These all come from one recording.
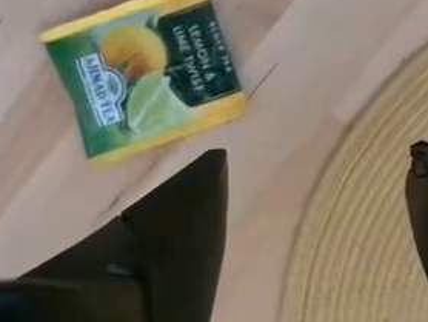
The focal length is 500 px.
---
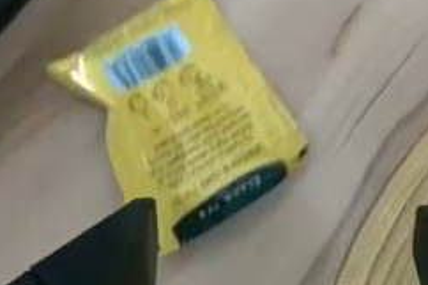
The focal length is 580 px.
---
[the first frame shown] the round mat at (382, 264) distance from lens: 9.3 inches
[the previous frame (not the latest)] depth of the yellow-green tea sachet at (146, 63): 8.8 inches
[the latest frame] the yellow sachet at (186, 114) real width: 2.3 inches
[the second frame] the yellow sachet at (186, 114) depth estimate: 7.5 inches
